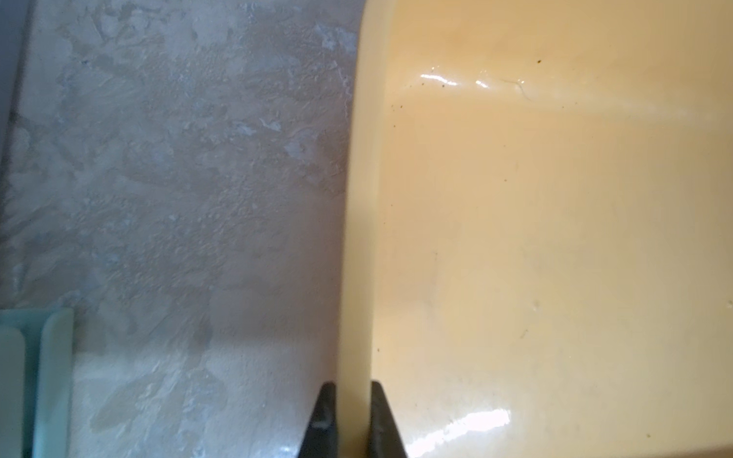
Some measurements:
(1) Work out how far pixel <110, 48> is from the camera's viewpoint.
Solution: Around 13.0 centimetres.
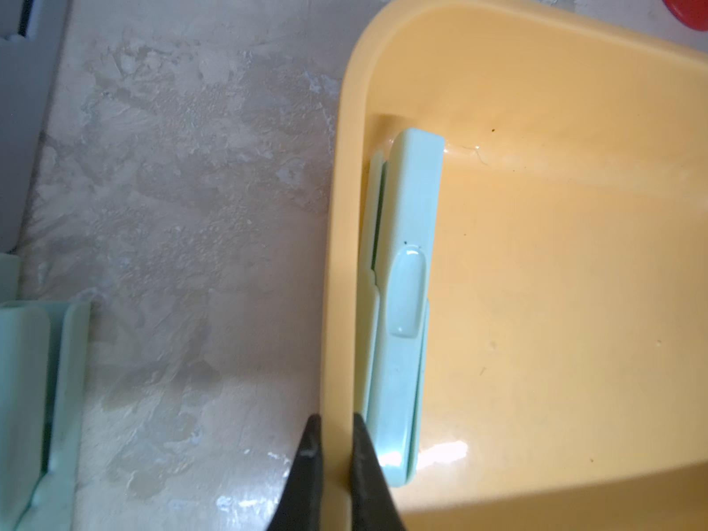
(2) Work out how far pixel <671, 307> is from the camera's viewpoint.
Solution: Around 20.6 centimetres.
